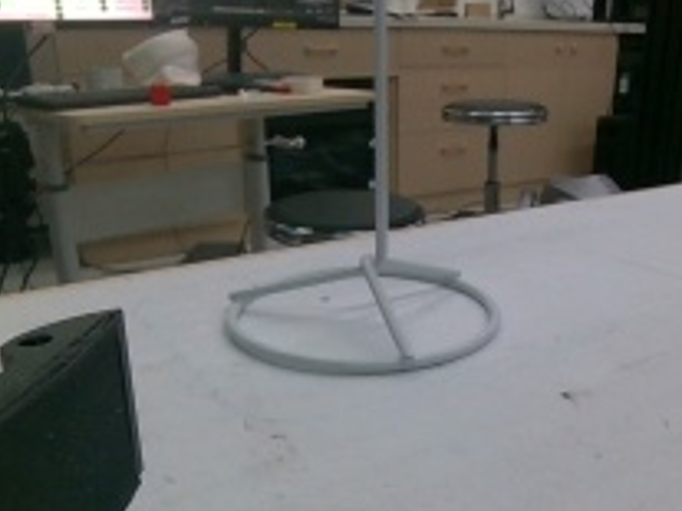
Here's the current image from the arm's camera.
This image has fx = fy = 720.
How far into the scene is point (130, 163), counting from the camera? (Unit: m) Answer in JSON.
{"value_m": 2.49}
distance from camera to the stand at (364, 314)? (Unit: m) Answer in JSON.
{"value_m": 0.37}
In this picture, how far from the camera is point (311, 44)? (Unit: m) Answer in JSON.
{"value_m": 2.80}
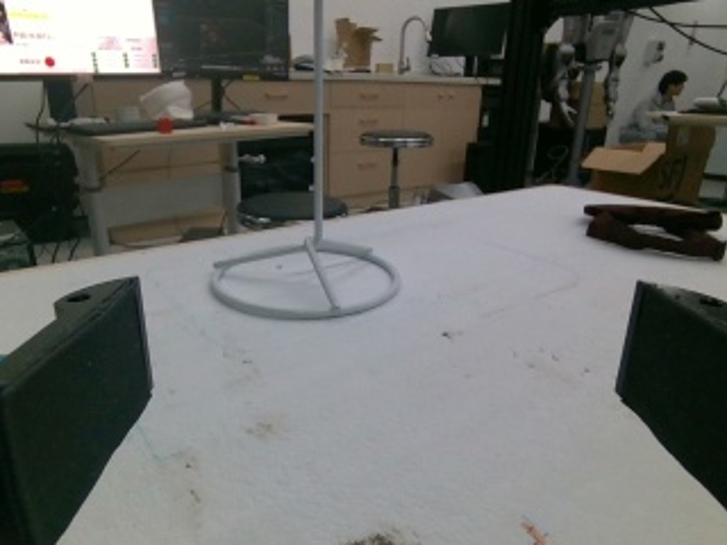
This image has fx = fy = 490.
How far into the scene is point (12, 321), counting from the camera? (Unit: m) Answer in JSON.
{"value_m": 0.29}
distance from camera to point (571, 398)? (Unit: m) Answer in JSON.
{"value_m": 0.24}
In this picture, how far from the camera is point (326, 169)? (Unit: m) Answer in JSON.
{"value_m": 3.05}
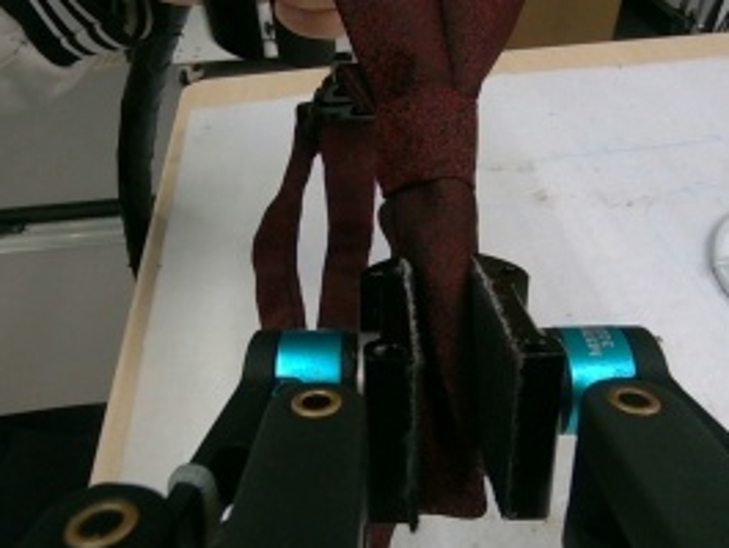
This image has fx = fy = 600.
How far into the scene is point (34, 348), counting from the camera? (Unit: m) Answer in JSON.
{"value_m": 1.18}
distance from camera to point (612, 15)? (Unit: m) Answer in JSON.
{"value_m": 1.79}
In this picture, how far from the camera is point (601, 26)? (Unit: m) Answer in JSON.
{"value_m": 1.81}
